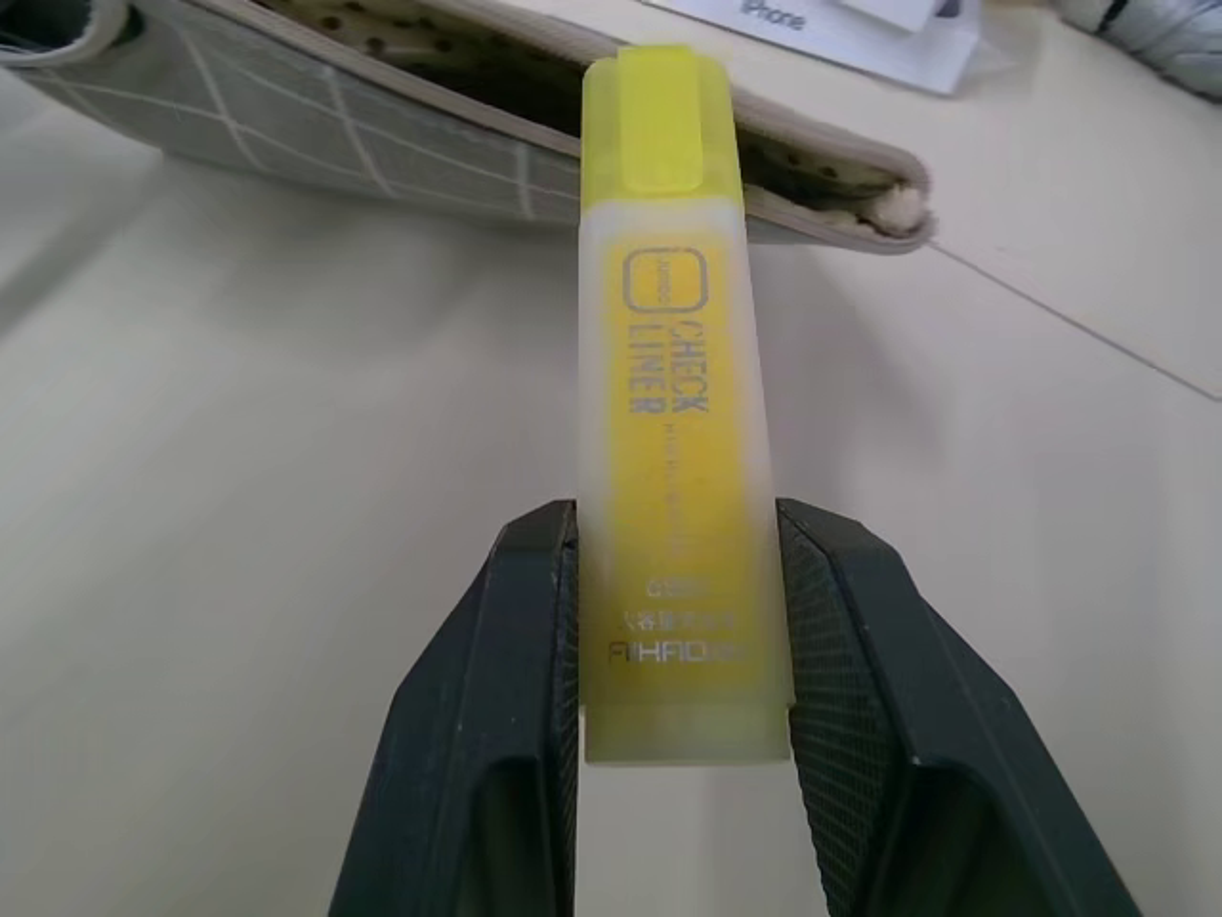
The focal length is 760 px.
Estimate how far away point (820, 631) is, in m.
0.073
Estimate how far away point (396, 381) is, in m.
0.192
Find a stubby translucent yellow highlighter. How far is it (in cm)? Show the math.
Location: (673, 402)
Opposite edges: (580, 409), (761, 402)
Span in the image = sqrt((761 - 580)^2 + (409 - 402)^2) = 181 px
Real span ≈ 2.3 cm
Distance = focal length * real span / span in the image = 760 * 2.3 / 181 = 9.7 cm
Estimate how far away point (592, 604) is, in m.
0.086
